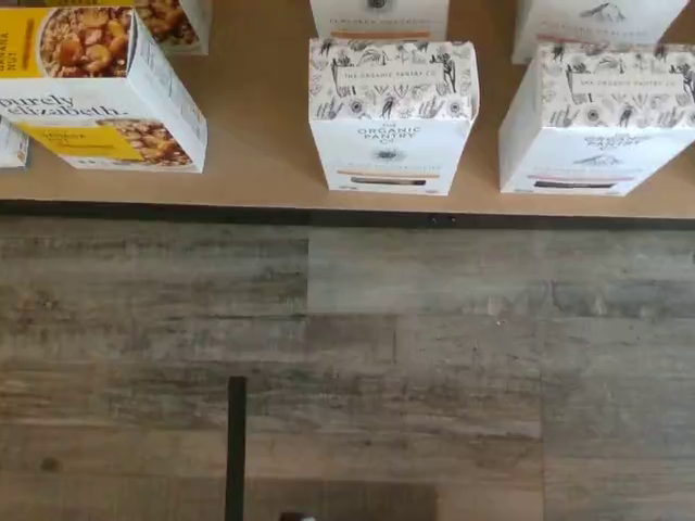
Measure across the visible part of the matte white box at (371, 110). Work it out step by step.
Real size ~ 12.3 cm
Opposite edges: (308, 107), (476, 116)
Size in the image = sqrt((476 - 308)**2 + (116 - 107)**2) = 168 px
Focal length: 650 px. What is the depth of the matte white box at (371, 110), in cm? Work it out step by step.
Depth = focal length * real size / size in the image = 650 * 12.3 / 168 = 47.6 cm
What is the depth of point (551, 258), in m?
0.709
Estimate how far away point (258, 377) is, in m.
0.700
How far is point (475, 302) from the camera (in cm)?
70.4
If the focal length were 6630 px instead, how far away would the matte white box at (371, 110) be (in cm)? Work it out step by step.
Depth = focal length * real size / size in the image = 6630 * 12.3 / 168 = 485.4 cm
